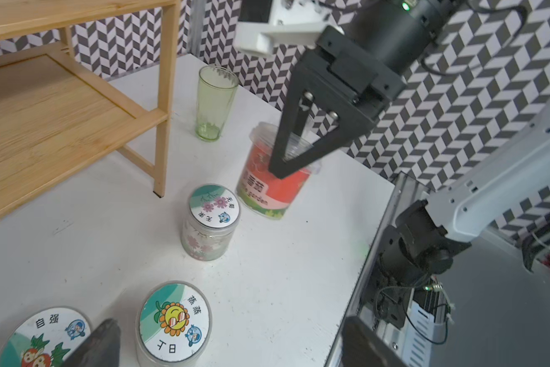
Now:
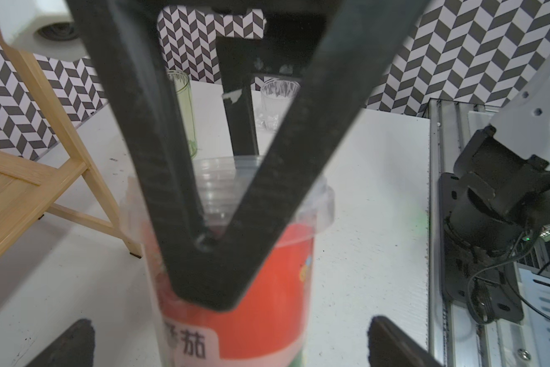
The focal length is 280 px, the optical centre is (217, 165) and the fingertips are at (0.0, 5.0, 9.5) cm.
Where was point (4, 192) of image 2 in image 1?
[109, 111]
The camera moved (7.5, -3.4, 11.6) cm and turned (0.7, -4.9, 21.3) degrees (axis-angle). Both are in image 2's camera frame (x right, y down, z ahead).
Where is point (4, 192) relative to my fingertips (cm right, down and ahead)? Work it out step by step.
Same point in image 1: (109, 111)
Lens distortion: small
Corrected for the turn = (109, 111) rotated by (-0.7, 4.9, -21.3) degrees = (124, 153)
Parallax in x = 124 - 4 = 120 px
Pixels from centre = 124 - 217 = -93 px
Depth = (focal length * move right - pixels from centre * move ahead) / parallax = (280 * 7.5 - (-93) * 11.6) / 120 = (2100 - (-1078.8)) / 120 = 3178.8 / 120 = 26.5 cm
Right of the camera ~ -20.4 cm
Down from the camera ~ 2.4 cm
From the fingertips = (right, down, depth) - fingertips = (-20.4, 2.4, 26.5) - (0.0, 5.0, 9.5) = (-20.4, -2.6, 17.0) cm
Between the fingers? no
